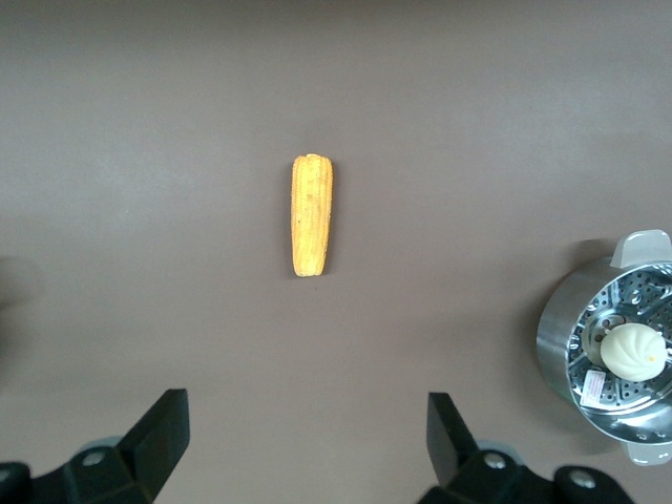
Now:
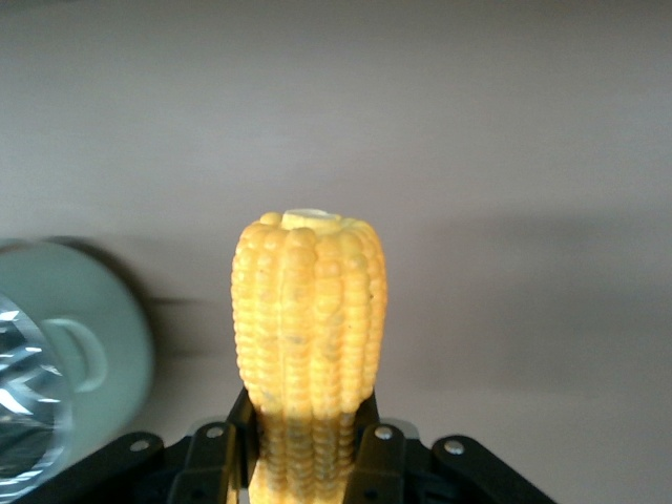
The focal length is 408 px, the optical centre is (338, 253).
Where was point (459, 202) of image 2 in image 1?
[196, 160]
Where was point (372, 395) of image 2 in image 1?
on the gripper
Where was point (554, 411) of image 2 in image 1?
[288, 307]
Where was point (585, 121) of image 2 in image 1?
[268, 99]
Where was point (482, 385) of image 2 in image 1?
[235, 296]
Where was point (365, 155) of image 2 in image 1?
[125, 132]
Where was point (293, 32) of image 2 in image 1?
[58, 43]
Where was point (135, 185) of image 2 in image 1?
out of view
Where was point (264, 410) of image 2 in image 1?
moved
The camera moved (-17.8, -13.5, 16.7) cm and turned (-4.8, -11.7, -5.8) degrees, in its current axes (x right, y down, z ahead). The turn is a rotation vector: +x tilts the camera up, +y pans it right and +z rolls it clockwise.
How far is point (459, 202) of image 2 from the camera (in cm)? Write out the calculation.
In image 1: (196, 160)
Lens distortion: small
With the camera's turn undone = (196, 160) rotated by (4.8, 11.7, 5.8) degrees = (293, 119)
Shift in x = 293 - 459 = -166 px
Pixels from centre = 293 - 338 = -45 px
Depth = (focal length · move right - pixels from centre · move ahead) / shift = (408 · (-17.8) - (-45) · 16.7) / (-166) = (-7262.4 - (-751.5)) / (-166) = -6510.9 / (-166) = 39.2 cm
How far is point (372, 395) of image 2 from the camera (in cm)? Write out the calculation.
In image 1: it moves with the camera, so can't triangulate
Estimated depth ≈ 14.2 cm
